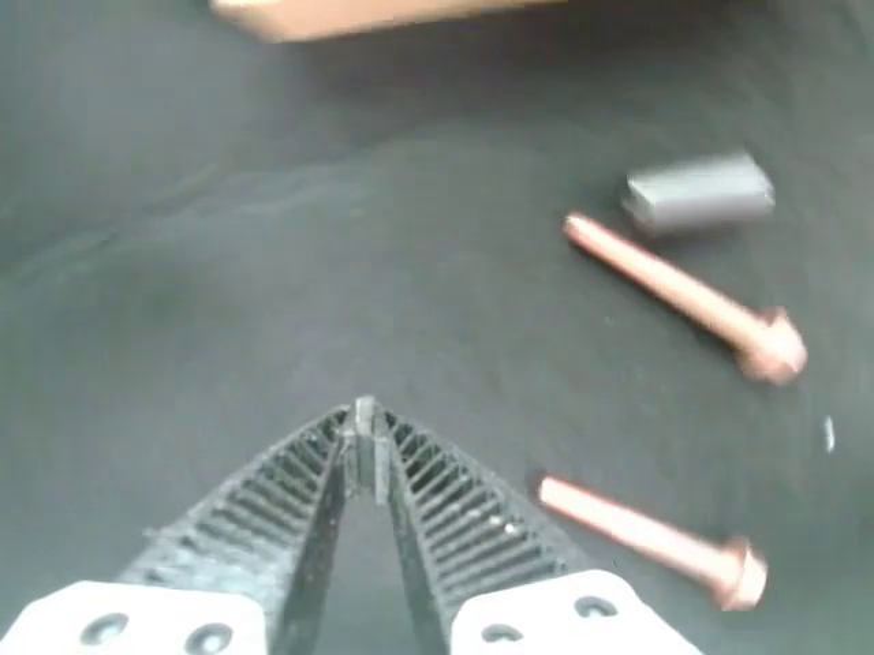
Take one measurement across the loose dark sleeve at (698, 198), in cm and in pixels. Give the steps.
Actual size ~ 2.1 cm
Opposite edges: (692, 160), (704, 228)
Size in pixels = sqrt((704 - 692)**2 + (228 - 160)**2) = 69 px
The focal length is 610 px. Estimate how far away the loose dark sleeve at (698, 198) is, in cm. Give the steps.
Distance = focal length * actual size / size in pixels = 610 * 2.1 / 69 = 18.6 cm
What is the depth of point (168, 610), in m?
0.07
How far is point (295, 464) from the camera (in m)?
0.10
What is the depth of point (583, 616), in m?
0.07
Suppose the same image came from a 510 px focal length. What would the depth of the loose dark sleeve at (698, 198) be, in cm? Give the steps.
Distance = focal length * actual size / size in pixels = 510 * 2.1 / 69 = 15.5 cm
